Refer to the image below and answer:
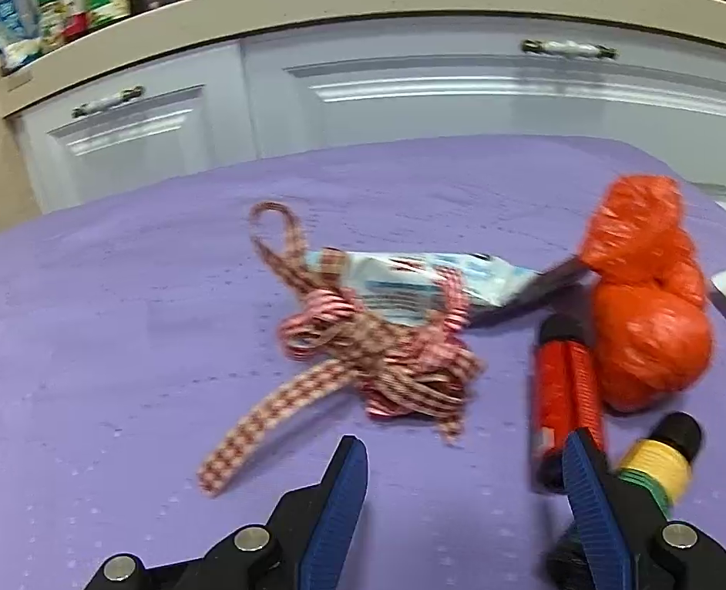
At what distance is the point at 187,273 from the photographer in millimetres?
272

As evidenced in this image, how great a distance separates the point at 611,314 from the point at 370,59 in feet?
1.56

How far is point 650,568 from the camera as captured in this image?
0.195 feet

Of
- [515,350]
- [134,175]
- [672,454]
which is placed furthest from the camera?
[134,175]

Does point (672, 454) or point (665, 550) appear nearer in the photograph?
point (665, 550)

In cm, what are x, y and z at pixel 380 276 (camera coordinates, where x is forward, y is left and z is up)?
(19.7, -0.7, 0.8)

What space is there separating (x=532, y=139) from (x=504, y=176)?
9.2cm

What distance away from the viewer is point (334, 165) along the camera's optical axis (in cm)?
37.6

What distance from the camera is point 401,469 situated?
150 millimetres

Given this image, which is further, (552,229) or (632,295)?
(552,229)

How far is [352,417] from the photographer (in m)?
0.17

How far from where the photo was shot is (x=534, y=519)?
12.7 cm

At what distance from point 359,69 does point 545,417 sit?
1.653 ft

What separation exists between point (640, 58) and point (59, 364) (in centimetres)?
64.9

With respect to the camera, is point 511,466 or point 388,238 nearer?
point 511,466

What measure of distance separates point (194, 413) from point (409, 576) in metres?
0.11

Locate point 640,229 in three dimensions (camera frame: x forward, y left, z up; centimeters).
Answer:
(15.2, -10.1, 2.6)

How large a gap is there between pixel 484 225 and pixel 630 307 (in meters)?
0.14

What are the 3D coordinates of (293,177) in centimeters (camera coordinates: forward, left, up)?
(36.8, 5.8, 9.3)

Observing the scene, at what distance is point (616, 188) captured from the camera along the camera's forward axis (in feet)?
0.54

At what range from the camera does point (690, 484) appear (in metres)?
0.12

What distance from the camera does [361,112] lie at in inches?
22.02

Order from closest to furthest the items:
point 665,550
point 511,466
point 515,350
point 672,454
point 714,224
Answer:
point 665,550 → point 672,454 → point 511,466 → point 515,350 → point 714,224
